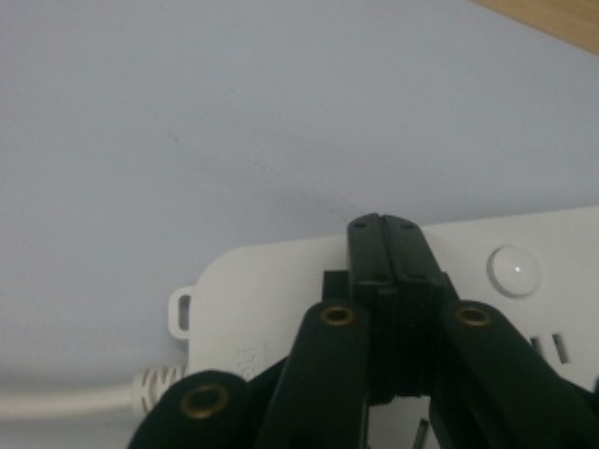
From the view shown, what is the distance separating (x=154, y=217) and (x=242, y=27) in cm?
10.2

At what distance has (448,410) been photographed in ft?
0.217

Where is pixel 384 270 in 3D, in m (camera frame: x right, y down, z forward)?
(0.017, 0.009, 0.078)

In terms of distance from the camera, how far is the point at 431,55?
0.623ft

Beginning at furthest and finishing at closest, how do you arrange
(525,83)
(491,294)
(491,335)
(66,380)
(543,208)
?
(525,83) → (543,208) → (66,380) → (491,294) → (491,335)

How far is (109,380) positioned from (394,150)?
13.2 cm

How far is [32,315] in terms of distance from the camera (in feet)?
0.460

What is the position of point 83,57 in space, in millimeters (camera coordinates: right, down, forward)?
(-93, -73, 184)

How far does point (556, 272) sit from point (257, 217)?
10.1 cm

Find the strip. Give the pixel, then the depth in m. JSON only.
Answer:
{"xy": [583, 292], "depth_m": 0.111}

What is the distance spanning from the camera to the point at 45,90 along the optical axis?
0.176m

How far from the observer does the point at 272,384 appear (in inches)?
2.60

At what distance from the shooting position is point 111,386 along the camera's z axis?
119 millimetres

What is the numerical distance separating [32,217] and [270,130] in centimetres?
9.3

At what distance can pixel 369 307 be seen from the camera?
0.242 ft

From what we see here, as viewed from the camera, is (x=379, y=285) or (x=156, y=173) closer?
(x=379, y=285)

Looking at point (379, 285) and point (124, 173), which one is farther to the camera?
point (124, 173)

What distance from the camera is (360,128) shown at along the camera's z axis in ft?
0.563
